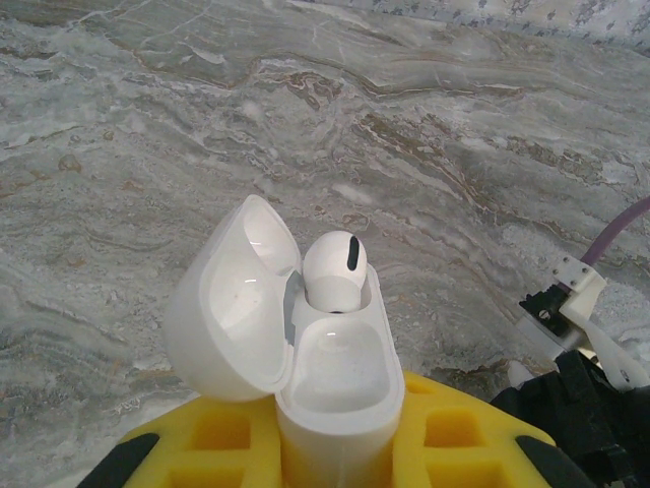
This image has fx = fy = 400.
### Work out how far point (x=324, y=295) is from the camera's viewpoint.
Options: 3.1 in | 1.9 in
3.1 in

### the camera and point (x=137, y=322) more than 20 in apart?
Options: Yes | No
No

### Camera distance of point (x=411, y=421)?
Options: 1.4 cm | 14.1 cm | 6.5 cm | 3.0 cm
6.5 cm

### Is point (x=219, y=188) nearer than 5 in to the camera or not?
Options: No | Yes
No

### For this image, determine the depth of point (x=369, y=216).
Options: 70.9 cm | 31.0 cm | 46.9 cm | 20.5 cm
31.0 cm

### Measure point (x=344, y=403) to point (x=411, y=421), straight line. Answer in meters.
0.012 m

